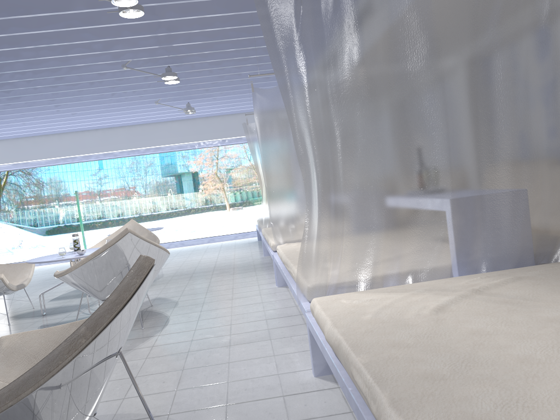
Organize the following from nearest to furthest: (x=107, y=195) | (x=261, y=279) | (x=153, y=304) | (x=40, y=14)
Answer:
(x=40, y=14) < (x=153, y=304) < (x=261, y=279) < (x=107, y=195)

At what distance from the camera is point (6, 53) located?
4.69 meters

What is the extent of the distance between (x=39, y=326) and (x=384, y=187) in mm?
3277

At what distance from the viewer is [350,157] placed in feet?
7.70

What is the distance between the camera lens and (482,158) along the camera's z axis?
2443mm

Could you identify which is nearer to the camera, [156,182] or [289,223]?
[289,223]

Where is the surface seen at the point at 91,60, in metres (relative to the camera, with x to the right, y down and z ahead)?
(-1.99, -1.57, 5.10)

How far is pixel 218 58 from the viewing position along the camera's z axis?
5.55 m

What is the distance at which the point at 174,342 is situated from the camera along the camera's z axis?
316 centimetres

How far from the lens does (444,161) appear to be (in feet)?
7.67

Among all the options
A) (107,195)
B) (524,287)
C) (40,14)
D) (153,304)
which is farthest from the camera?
(107,195)

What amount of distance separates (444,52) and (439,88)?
0.17 m

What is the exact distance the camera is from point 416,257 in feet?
7.90

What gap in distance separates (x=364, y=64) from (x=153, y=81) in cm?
449

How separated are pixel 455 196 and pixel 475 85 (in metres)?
0.58

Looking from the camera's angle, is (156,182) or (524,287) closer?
(524,287)

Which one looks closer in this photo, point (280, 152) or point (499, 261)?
point (499, 261)

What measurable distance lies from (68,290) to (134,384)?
4.85m

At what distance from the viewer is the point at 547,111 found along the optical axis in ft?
8.00

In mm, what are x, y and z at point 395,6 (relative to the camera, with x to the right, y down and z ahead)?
(557, -986, 2346)

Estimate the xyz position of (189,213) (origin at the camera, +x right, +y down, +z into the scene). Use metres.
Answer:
(-2.09, 0.08, 11.17)

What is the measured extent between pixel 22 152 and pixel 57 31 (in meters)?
5.52

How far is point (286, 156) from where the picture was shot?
4527 millimetres
